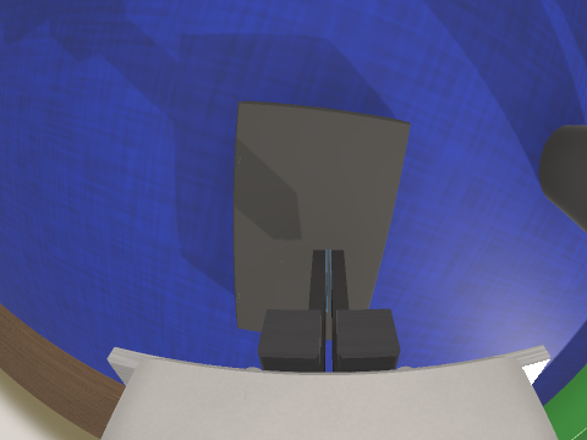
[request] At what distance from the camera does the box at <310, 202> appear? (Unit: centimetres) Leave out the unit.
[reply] 12.4
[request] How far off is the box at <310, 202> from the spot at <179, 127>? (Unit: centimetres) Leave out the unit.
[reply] 8.0
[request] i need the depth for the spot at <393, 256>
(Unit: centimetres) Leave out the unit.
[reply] 15.6
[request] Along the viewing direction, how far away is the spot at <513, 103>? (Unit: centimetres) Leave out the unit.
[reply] 11.4
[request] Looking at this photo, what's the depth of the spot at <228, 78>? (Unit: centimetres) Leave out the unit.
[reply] 12.9
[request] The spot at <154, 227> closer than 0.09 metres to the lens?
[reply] no
